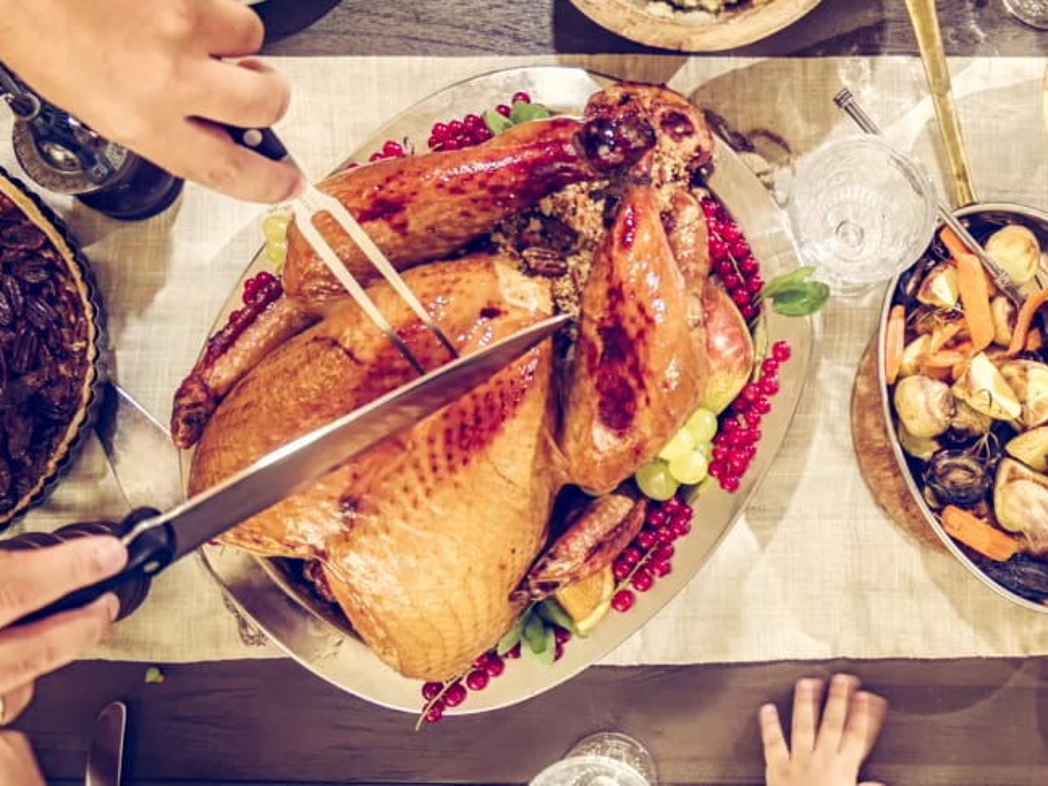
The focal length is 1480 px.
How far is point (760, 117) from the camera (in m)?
1.027
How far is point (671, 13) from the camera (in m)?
0.924
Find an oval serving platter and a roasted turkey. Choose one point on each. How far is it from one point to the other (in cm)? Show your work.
Oval serving platter: pixel (709, 498), depth ≈ 94.8 cm
Roasted turkey: pixel (508, 435), depth ≈ 88.7 cm
Gap across the image ≈ 12.7 cm
Depth gap = 94.8 - 88.7 = 6.1 cm
Total distance = sqrt(gap across the image^2 + depth gap^2) = sqrt(12.7^2 + 6.1^2) = 14.1 cm
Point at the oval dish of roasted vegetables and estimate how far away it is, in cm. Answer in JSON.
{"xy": [1035, 411], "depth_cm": 94.7}
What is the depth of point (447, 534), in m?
0.868
